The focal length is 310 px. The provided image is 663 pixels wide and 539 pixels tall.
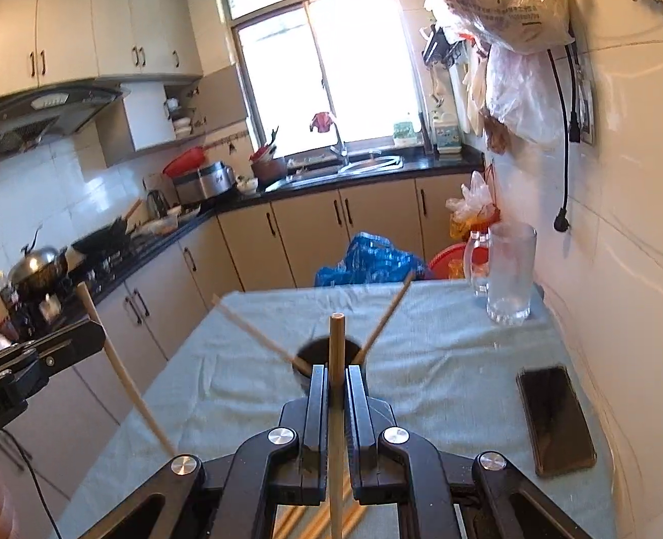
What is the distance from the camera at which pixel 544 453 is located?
0.238 metres

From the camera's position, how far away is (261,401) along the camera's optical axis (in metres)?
0.421

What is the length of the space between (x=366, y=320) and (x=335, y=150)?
1419 millimetres

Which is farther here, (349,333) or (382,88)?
(382,88)

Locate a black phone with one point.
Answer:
(555, 420)

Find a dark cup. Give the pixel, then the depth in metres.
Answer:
(312, 349), 0.359 metres

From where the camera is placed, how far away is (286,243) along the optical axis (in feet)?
5.494

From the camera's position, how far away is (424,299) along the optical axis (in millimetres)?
564

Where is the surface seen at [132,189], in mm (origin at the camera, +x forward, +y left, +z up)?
(1641, 1255, 533)

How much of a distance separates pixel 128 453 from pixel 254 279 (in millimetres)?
1520

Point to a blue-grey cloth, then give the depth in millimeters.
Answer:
[438,349], 442 millimeters

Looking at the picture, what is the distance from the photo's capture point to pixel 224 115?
6.278 ft

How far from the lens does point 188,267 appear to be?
1425 mm

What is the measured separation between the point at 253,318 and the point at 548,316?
0.569 meters

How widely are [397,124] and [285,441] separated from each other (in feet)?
6.556

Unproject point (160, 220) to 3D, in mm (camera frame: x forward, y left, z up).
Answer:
(1428, 879, 268)

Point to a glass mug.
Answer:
(509,273)

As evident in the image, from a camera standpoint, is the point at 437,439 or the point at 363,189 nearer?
the point at 437,439

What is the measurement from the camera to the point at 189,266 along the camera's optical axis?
4.703ft

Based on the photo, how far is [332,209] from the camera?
153.1 cm

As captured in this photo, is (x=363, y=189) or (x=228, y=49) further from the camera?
(x=228, y=49)
